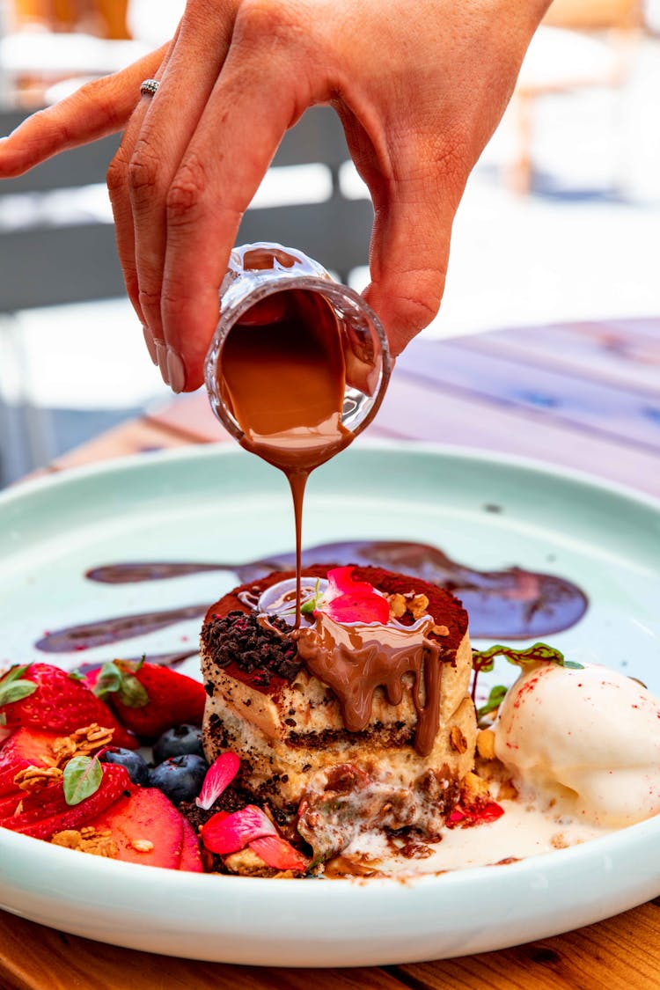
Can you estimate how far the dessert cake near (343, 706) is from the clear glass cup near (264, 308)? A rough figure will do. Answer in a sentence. From the clear glass cup near (264, 308) to the dessert cake near (343, 706) it is 10 cm.
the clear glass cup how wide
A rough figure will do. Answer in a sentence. The clear glass cup measures 5 cm across.
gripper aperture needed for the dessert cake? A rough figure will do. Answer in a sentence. The real-world width of the dessert cake is close to 7 cm.
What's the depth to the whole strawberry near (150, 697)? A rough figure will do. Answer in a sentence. Looking through the camera, the whole strawberry near (150, 697) is about 47 cm away.
